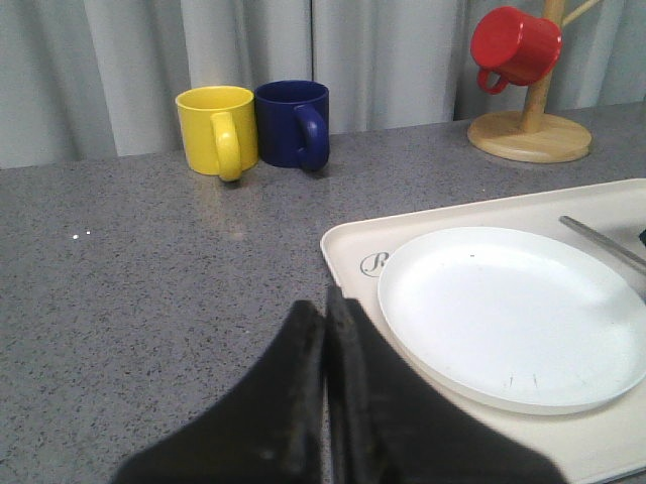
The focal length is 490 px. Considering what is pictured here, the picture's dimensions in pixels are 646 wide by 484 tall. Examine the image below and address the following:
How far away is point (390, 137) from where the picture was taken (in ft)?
2.162

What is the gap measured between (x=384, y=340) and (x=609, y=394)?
0.879ft

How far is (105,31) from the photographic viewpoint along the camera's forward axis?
548mm

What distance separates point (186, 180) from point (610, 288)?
1.399 ft

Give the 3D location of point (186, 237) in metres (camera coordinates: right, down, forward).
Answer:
(-0.129, 0.017, 0.465)

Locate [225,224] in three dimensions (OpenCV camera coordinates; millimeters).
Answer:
(-96, 5, 483)

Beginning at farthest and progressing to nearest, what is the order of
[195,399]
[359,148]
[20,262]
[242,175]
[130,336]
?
[359,148], [242,175], [20,262], [130,336], [195,399]

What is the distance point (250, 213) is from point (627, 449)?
35.6 cm

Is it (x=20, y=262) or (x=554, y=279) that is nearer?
(x=554, y=279)

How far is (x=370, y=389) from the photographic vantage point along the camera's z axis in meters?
0.078

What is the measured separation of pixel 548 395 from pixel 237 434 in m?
0.293

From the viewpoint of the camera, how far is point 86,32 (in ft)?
1.869

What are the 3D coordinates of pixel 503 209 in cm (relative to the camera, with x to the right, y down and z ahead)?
(17.6, -1.0, 48.8)

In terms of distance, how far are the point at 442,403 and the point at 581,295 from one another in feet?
1.163

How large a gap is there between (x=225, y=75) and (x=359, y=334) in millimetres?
563

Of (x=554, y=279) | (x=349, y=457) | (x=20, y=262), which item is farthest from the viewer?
(x=20, y=262)

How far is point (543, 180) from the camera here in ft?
1.792

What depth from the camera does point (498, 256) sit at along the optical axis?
1.384 ft

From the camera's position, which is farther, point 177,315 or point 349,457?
point 177,315

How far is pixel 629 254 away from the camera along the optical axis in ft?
1.399

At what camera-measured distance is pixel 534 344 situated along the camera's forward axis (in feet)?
1.119

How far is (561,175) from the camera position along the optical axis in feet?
1.819

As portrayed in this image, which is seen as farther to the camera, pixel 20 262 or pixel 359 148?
pixel 359 148
